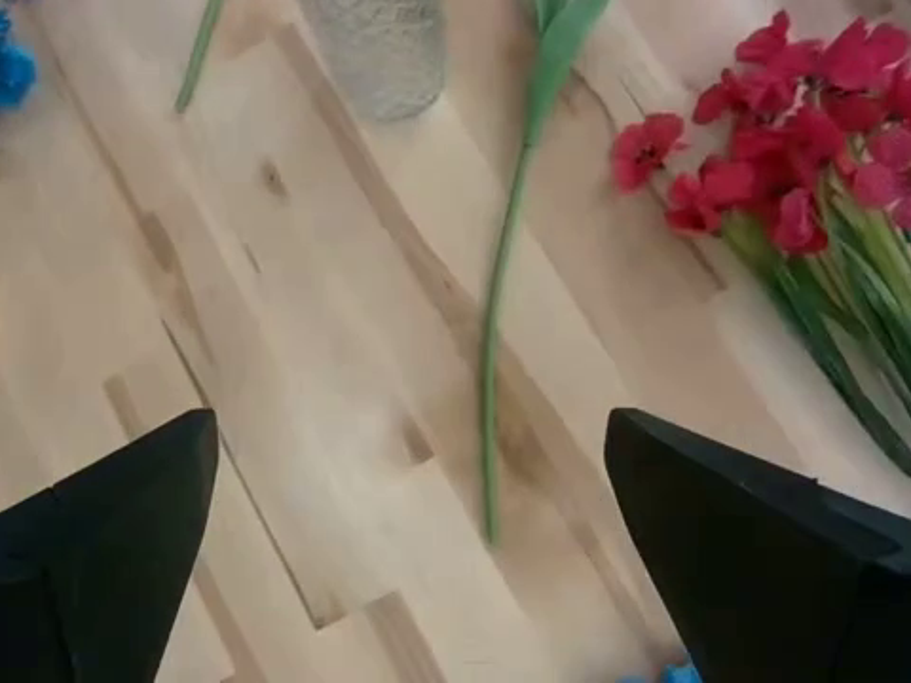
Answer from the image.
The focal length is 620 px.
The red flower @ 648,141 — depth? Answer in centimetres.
27.0 cm
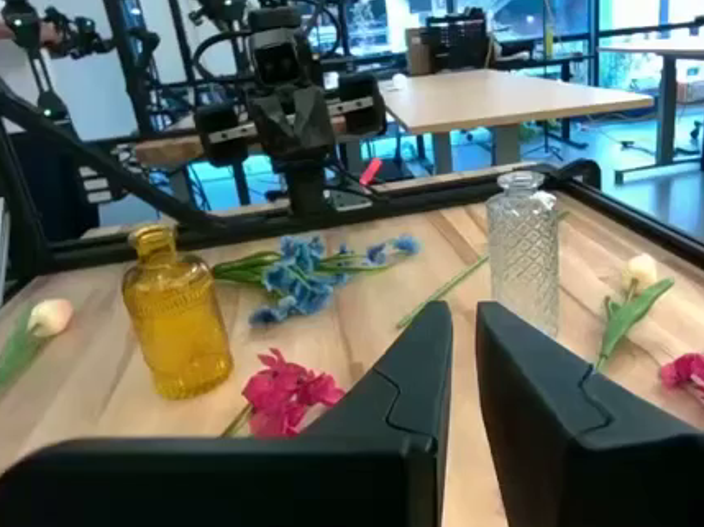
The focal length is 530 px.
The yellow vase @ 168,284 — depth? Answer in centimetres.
38.0 cm
